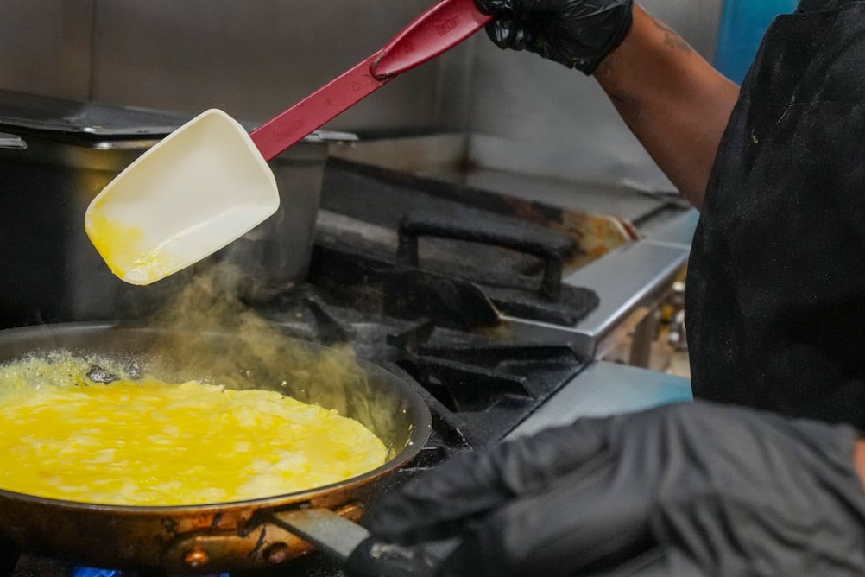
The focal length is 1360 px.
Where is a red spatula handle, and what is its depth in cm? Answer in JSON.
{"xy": [375, 72], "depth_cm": 75.9}
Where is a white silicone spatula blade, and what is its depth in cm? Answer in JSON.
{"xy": [182, 199], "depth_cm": 72.9}
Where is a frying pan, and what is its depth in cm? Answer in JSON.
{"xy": [168, 526], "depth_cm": 53.2}
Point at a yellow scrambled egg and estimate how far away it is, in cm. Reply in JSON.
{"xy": [152, 441], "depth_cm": 69.0}
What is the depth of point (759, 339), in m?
0.663
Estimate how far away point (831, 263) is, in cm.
63.2
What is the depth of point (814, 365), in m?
0.641
